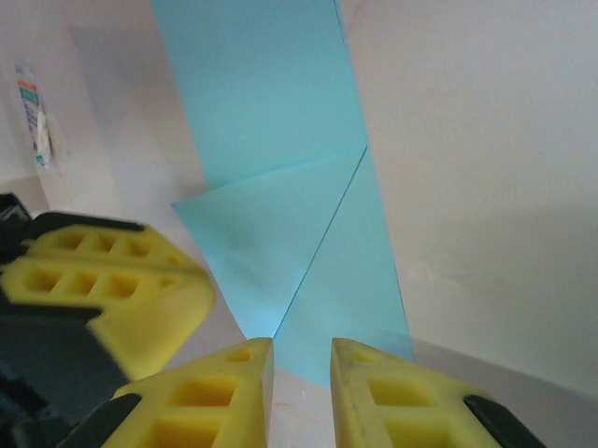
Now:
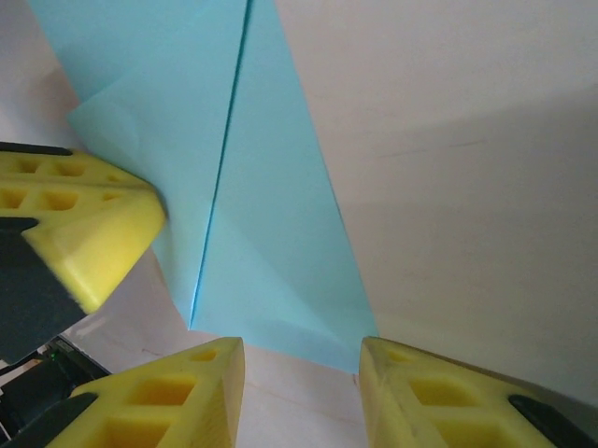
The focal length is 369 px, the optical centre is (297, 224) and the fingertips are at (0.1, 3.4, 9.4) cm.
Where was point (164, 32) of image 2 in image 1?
[291, 163]
